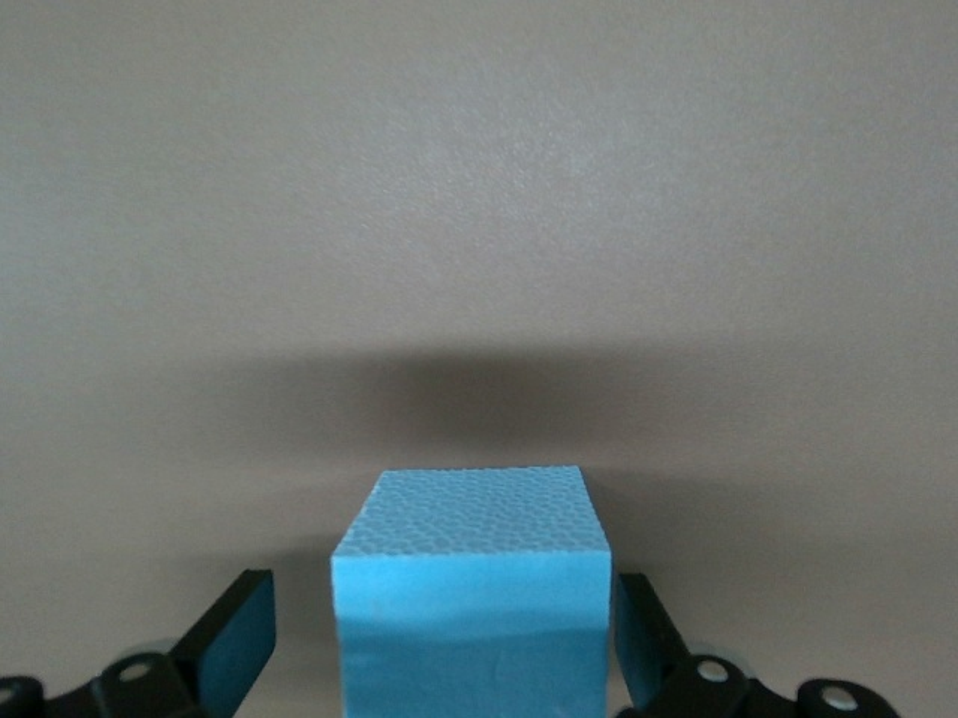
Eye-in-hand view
lateral and vertical TCP move to the blue block seen at (x=473, y=572): Right: 8 mm, up: 25 mm
viewer distance to the blue block seen at (x=473, y=572): 117 mm
